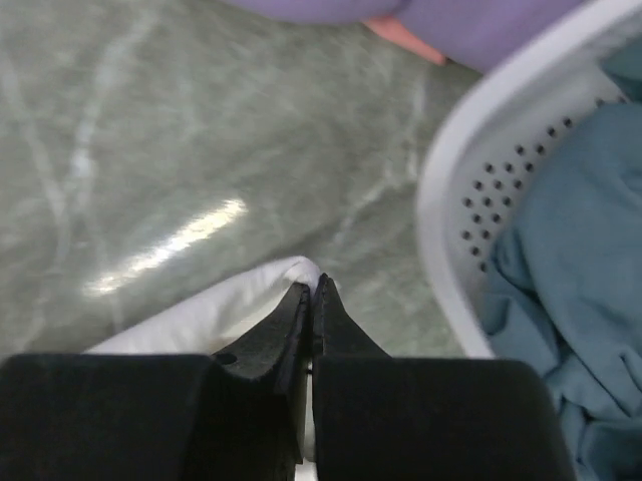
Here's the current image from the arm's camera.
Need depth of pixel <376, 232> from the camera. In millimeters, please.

257

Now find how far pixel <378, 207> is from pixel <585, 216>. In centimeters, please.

11.7

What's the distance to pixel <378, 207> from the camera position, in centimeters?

25.4

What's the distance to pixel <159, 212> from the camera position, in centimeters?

26.2

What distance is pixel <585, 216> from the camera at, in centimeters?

21.7

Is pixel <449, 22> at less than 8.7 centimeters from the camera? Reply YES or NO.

NO

